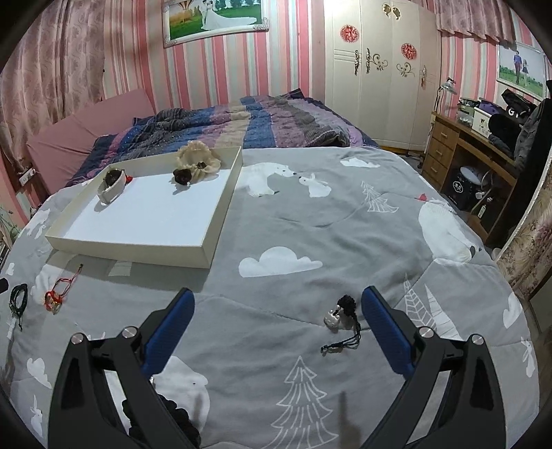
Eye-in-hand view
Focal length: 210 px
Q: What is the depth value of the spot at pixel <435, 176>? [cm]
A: about 173.8 cm
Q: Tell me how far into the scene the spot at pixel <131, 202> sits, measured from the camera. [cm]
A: about 30.3 cm
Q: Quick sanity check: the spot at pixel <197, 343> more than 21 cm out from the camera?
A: no
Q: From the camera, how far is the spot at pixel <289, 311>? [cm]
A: about 17.4 cm
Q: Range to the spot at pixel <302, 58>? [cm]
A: about 206.8 cm
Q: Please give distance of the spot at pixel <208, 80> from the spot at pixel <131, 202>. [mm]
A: about 2709 mm
